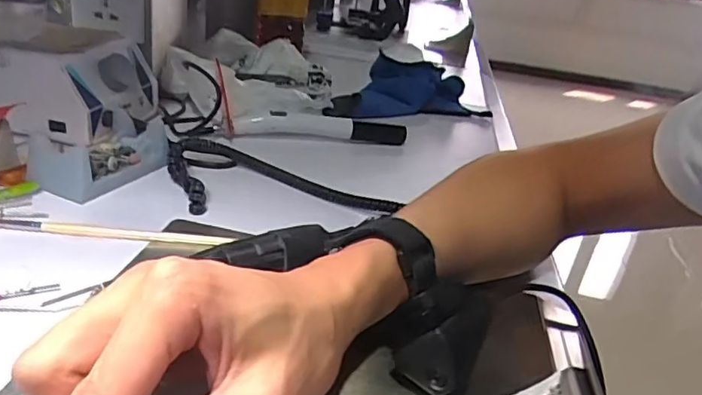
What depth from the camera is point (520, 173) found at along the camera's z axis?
14.88 inches

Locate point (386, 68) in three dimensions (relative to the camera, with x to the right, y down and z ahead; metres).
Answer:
(0.046, -0.171, 0.750)

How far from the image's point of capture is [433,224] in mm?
312

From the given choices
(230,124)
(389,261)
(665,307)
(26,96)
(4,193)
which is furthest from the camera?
(665,307)

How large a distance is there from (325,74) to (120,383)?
61.4 cm

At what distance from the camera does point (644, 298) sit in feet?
2.118

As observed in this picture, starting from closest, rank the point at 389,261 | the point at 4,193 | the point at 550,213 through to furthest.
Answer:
the point at 389,261 → the point at 550,213 → the point at 4,193

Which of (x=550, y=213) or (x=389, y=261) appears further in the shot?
(x=550, y=213)

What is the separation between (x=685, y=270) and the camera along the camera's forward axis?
0.634 meters

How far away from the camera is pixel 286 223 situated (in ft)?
1.688

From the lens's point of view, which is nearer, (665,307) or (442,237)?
(442,237)

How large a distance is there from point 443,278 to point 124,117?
0.336 meters

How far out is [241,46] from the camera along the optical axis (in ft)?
2.547

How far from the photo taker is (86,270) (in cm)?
38.4

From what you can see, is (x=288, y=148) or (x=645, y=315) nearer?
(x=288, y=148)

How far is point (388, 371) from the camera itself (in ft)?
0.978

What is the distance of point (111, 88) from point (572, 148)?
407 millimetres

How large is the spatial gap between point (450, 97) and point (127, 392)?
2.285ft

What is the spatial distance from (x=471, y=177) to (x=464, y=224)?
0.054 meters

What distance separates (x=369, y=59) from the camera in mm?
1064

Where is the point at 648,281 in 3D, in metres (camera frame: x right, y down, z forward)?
(0.331, 0.094, 0.641)

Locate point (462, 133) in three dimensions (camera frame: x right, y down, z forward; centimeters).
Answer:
(14.1, -8.1, 72.3)

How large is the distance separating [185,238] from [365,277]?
169 millimetres
